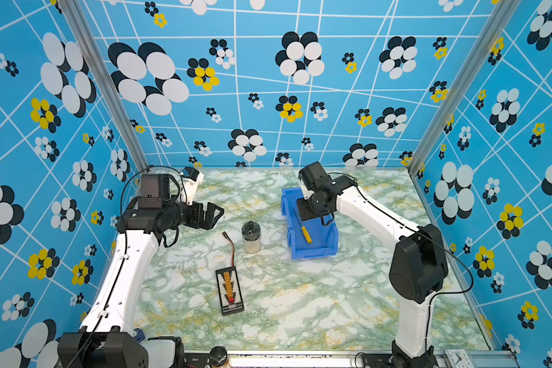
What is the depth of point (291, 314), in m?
0.845
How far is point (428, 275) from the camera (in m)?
0.522
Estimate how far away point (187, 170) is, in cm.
69.1
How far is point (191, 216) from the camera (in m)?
0.692
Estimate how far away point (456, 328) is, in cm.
81.3
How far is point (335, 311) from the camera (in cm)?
84.9
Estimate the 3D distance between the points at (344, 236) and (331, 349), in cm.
37.4
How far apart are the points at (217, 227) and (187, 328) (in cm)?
35.0
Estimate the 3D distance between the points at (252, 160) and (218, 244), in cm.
42.8
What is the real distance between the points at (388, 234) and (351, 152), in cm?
72.6
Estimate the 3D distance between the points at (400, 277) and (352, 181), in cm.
23.7
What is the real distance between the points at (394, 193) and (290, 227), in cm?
51.4
